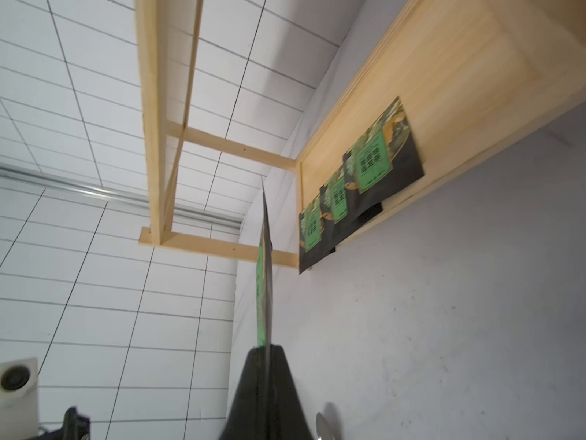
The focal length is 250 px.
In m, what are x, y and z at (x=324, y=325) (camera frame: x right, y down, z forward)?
(0.036, 0.121, 0.309)

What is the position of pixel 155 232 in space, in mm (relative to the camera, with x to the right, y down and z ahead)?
(-149, 13, 248)

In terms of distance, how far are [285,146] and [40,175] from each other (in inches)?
28.66

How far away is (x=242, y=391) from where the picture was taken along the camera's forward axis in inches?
2.73

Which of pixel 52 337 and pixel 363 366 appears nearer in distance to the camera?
pixel 363 366

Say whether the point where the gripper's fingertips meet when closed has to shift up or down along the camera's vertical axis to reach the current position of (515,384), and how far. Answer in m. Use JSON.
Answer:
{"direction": "down", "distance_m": 0.031}

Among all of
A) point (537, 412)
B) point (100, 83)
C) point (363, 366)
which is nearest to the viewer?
point (537, 412)

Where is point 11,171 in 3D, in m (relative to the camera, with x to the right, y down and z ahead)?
(-0.807, -0.129, 0.611)

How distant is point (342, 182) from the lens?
287 mm

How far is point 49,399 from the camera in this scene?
1.553ft

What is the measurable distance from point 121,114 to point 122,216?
33.5 cm

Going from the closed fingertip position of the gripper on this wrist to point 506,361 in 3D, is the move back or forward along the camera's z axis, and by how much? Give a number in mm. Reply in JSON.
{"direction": "forward", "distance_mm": 57}

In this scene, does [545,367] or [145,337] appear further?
[145,337]

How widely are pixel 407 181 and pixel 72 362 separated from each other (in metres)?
0.76

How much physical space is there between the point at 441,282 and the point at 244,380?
170 millimetres

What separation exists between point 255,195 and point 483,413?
682 mm

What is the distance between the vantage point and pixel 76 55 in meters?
0.41

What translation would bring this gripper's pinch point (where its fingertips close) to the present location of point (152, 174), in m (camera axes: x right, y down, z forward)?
(-0.091, -0.081, 0.072)

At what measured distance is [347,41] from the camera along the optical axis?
1.320 ft

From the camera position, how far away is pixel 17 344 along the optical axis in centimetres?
48.4

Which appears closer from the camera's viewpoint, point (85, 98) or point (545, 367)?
point (545, 367)

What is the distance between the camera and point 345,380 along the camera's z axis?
258 millimetres

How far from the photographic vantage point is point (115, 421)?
0.51 m

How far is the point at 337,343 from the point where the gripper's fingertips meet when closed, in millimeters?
210

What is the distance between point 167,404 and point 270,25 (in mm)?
791

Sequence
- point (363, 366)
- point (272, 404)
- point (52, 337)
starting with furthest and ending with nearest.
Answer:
point (52, 337)
point (363, 366)
point (272, 404)

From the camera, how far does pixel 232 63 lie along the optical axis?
449mm
